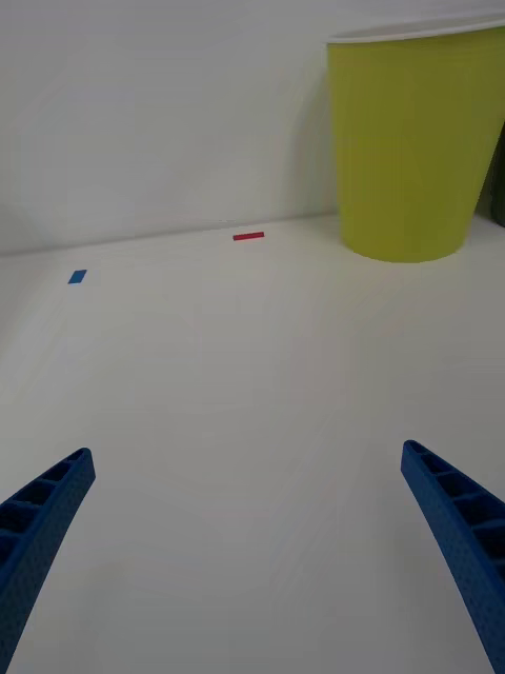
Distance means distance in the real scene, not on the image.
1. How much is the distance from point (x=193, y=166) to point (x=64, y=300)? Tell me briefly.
Straight-line distance, point (x=193, y=166) to point (x=64, y=300): 25 cm.
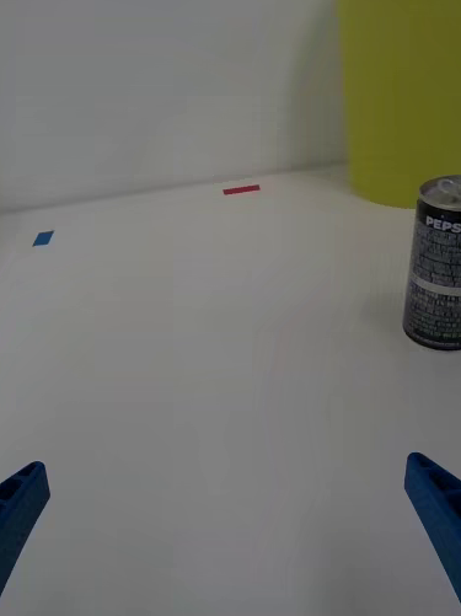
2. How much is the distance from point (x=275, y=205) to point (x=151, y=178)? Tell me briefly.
Straight-line distance, point (x=275, y=205) to point (x=151, y=178): 18 cm.
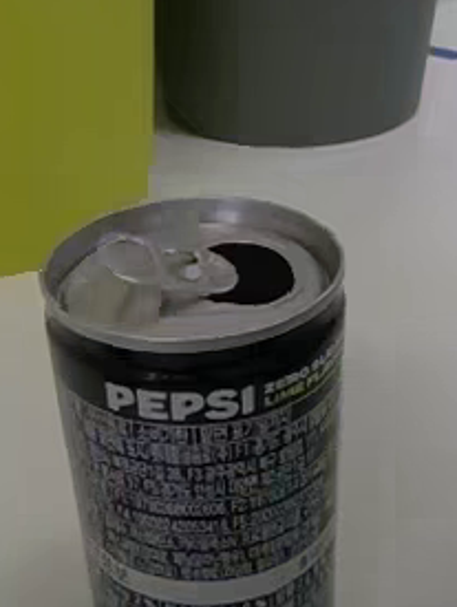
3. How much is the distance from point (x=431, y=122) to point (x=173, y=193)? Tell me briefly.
Straight-line distance, point (x=431, y=122) to point (x=173, y=193): 17 cm.
